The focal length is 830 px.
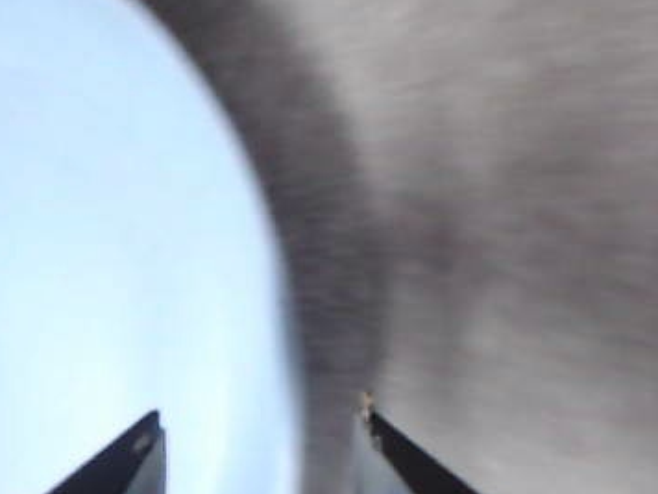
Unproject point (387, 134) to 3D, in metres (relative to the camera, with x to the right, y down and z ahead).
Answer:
(0.011, -0.022, 0.168)

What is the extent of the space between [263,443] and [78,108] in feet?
0.28

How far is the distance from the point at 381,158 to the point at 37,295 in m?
0.09

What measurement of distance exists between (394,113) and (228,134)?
35mm

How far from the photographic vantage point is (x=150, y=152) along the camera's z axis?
0.597ft

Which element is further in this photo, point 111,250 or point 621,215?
point 111,250

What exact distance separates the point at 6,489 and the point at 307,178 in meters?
0.11

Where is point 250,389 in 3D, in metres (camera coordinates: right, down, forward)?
(-0.017, 0.030, 0.175)

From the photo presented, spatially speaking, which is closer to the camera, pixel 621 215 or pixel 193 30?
pixel 621 215

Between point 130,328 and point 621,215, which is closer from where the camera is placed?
point 621,215

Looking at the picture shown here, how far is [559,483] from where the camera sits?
6.15 inches

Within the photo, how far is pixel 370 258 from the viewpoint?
0.558ft

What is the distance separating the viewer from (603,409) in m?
0.15

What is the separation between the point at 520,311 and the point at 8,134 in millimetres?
126

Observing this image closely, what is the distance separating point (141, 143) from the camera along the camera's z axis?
0.18 metres

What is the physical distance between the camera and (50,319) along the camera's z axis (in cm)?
19.3

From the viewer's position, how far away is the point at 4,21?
0.19m

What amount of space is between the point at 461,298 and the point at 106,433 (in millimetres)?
87

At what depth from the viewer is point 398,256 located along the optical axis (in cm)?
16.8

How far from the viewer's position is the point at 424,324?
16.6 cm

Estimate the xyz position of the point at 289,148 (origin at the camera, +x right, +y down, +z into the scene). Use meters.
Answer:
(-0.008, -0.021, 0.177)
